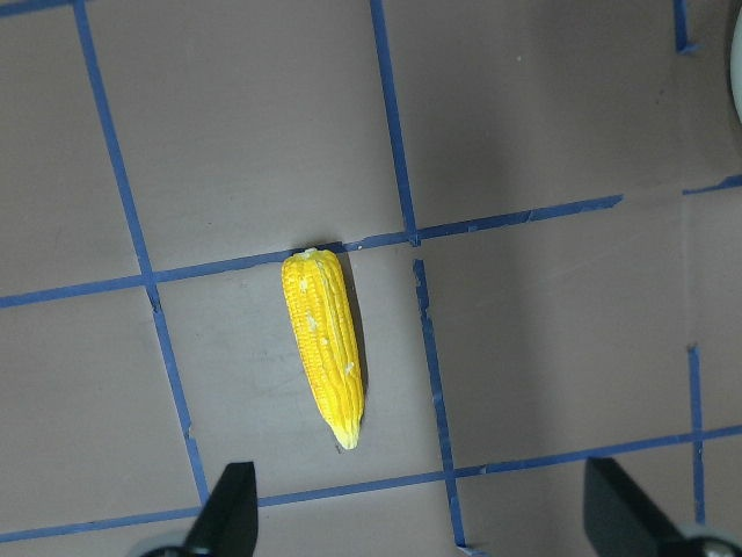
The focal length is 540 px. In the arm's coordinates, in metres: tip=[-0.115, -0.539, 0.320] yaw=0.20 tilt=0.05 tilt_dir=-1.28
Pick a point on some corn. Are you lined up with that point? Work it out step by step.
Corn: at (315, 293)
Going straight down, the gripper lands at: (388, 284)
Offset right in the image ≈ -0.060 m
Offset up in the image ≈ 0.002 m
Image right, in the arm's axes = (cos(yaw), sin(yaw)) = (cos(0.20), sin(0.20)) = (0.980, 0.199)
Image up, in the arm's axes = (-sin(yaw), cos(yaw)) = (-0.199, 0.980)
Move = offset right × image right + offset up × image up = -0.060 × (0.980, 0.199) + 0.002 × (-0.199, 0.980) = (-0.059, -0.010) m
Goal = tip + move = (-0.115, -0.539) + (-0.059, -0.010) = (-0.174, -0.549) m
Distance to move = √((-0.059)² + (-0.010)²) = 0.060 m
Lined up (within 0.02 m)? 0.060 ≥ 0.02, so no
